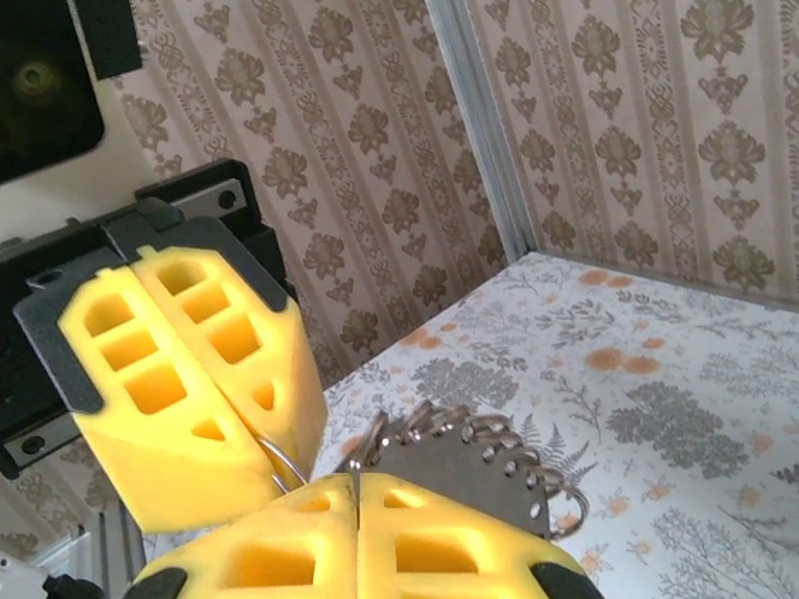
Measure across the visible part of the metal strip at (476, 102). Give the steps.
True size ≈ 5.3 cm
Opposite edges: (461, 107), (495, 96)
Size in pixels = √((495 - 461)² + (107 - 96)²) = 36 px
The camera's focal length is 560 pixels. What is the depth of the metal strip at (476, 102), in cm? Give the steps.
Depth = focal length · true size / size in pixels = 560 · 5.3 / 36 = 82.4 cm
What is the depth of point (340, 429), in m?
0.709
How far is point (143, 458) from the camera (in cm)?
10.2
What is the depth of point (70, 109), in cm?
12.4
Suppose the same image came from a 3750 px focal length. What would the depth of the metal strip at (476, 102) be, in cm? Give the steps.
Depth = focal length · true size / size in pixels = 3750 · 5.3 / 36 = 552.1 cm
